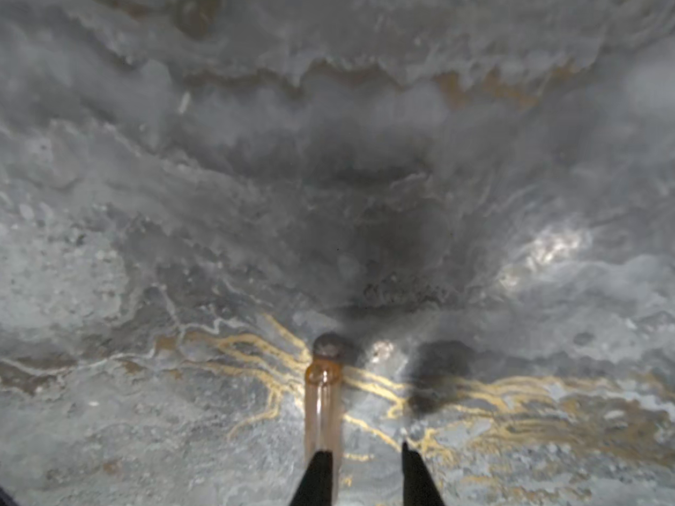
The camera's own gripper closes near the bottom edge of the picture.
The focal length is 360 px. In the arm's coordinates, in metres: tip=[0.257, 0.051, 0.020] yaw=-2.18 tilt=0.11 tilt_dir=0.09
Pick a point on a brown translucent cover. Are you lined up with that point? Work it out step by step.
Brown translucent cover: at (323, 399)
Where the gripper would land: (378, 431)
Gap right in the picture ≈ -0.016 m
Gap up in the picture ≈ 0.012 m
Picture right, in the arm's axes = (cos(yaw), sin(yaw)) = (cos(-2.18), sin(-2.18)) = (-0.572, -0.820)
Picture up, in the arm's axes = (-sin(yaw), cos(yaw)) = (0.820, -0.572)
Move = gap right × picture right + gap up × picture up = -0.016 × (-0.572, -0.820) + 0.012 × (0.820, -0.572) = (0.019, 0.006) m
New position = tip + move = (0.257, 0.051) + (0.019, 0.006) = (0.276, 0.057) m
Length of the move = √(0.019² + 0.006²) = 0.01992 m
Lined up (within 0.02 m)? 0.01992 < 0.02, so yes
